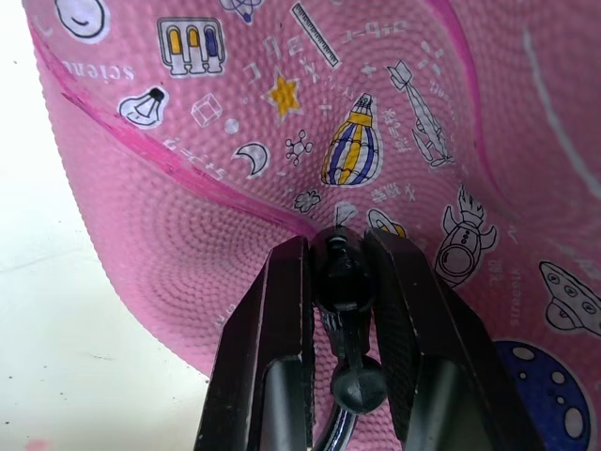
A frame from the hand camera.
How much distance separates the camera from point (x=385, y=373), in centimeters? Answer: 8.4
Which one is farther, camera-wise: point (x=361, y=177) or point (x=352, y=60)? Answer: point (x=361, y=177)
Need the farther of point (x=157, y=100) and point (x=65, y=225) from the camera. Answer: point (x=65, y=225)
Is point (x=38, y=381) more than 5 centimetres from where the picture was taken? Answer: yes
How much distance separates the camera from point (x=67, y=349), in centimeters? Answer: 12.4
Q: distance between point (x=67, y=349) and point (x=38, y=381), in centimeters? Answer: 1.4
